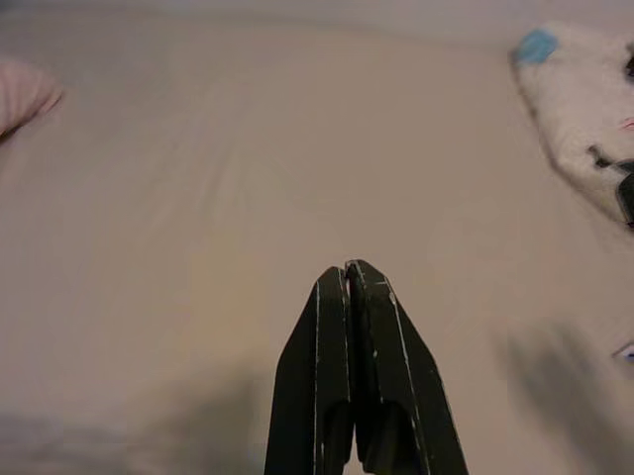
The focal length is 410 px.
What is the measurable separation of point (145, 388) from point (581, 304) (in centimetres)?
44.6

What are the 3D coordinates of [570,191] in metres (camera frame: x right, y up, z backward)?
(0.345, 0.062, -0.556)

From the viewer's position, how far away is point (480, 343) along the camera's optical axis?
38.9 cm

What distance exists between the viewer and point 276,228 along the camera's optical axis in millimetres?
474

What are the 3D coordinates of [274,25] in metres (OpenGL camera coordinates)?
(-0.095, 0.453, -0.867)

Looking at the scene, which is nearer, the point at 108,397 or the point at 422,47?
the point at 108,397

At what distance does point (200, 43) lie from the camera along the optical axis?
81.3 centimetres

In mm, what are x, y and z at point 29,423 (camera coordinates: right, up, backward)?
(-235, -151, -329)

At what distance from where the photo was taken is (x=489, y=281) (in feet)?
1.44

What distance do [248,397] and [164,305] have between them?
0.13 metres

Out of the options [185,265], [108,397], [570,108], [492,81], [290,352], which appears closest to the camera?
[290,352]

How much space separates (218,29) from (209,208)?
543 millimetres

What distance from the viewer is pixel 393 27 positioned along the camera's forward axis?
0.85m

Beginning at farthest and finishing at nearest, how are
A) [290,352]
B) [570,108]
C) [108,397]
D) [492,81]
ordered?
1. [492,81]
2. [570,108]
3. [108,397]
4. [290,352]

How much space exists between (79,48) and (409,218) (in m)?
0.74

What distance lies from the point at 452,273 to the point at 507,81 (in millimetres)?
513

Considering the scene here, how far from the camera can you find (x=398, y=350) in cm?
7.2

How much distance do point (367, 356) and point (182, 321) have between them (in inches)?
13.78

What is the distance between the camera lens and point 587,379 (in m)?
0.38

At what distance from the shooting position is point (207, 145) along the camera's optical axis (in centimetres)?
57.9

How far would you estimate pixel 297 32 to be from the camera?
2.799 ft

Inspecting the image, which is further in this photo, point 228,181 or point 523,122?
point 523,122

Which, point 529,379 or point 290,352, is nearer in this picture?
point 290,352
